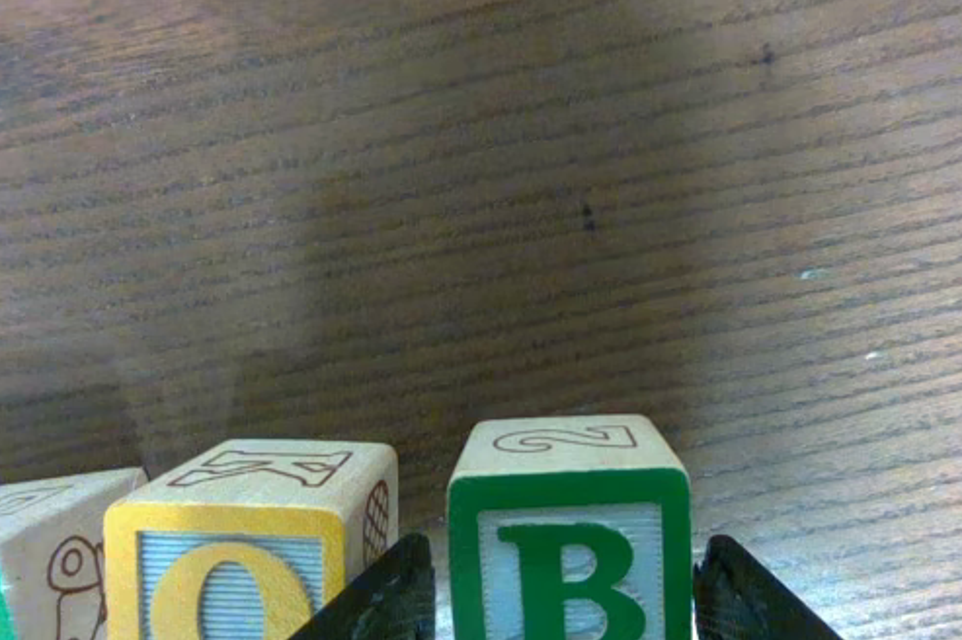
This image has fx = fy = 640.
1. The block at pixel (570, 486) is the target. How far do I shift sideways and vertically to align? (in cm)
right: 0.2 and up: 2.3
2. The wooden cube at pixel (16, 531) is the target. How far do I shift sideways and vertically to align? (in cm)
left: 6.8 and up: 1.6
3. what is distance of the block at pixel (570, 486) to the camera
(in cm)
7.8
